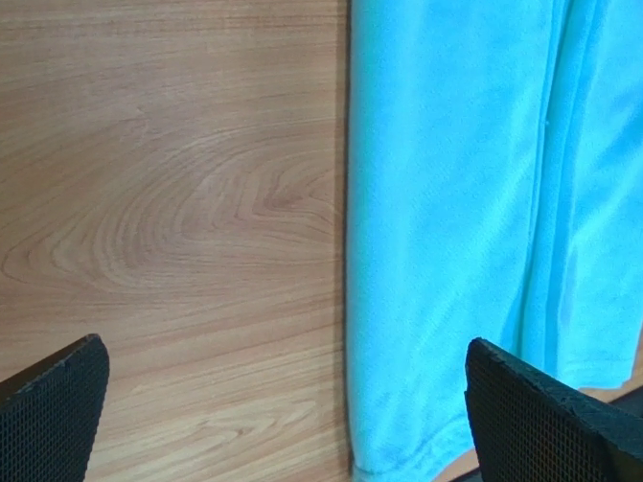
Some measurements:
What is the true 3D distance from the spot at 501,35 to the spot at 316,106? 85 mm.
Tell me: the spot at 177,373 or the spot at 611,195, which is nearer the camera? The spot at 177,373.
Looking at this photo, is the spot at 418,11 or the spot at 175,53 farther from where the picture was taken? The spot at 418,11.
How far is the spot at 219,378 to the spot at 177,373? 18 mm.
